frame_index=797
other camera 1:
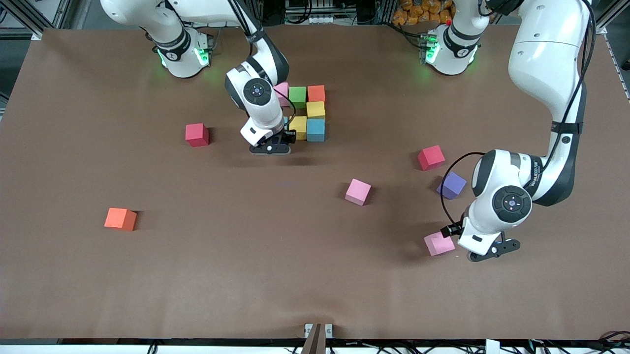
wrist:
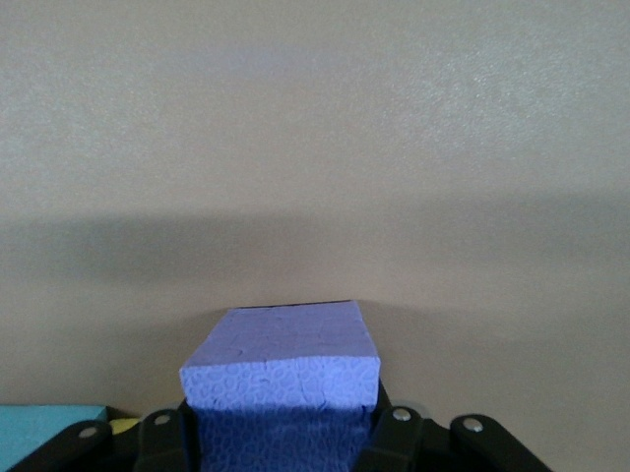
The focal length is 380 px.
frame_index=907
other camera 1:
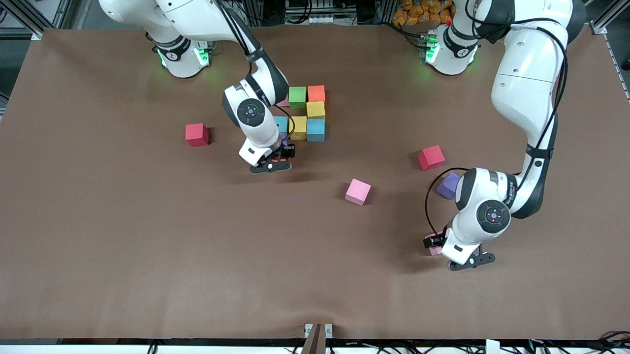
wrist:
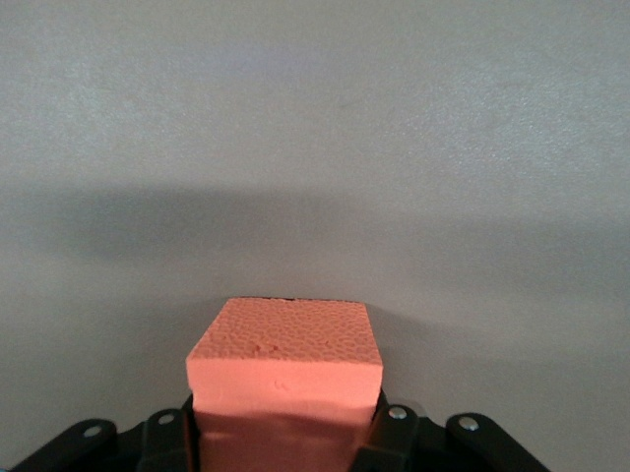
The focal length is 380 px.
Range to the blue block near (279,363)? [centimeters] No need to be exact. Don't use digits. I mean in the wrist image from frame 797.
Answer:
twelve centimetres
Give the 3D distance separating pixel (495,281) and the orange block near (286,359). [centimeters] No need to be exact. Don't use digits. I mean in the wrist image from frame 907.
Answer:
ten centimetres
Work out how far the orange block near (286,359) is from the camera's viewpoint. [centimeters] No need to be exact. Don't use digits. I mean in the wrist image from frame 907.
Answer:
twelve centimetres
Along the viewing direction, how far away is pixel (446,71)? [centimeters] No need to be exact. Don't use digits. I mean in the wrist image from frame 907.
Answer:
fifteen centimetres
